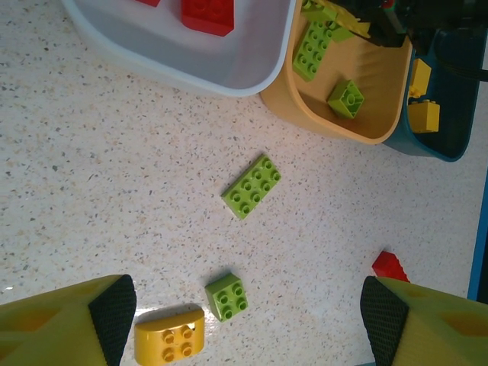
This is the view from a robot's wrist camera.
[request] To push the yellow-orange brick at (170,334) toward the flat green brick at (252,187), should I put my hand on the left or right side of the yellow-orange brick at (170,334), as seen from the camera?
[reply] left
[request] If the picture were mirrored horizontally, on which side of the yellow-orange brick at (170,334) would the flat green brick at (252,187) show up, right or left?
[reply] left
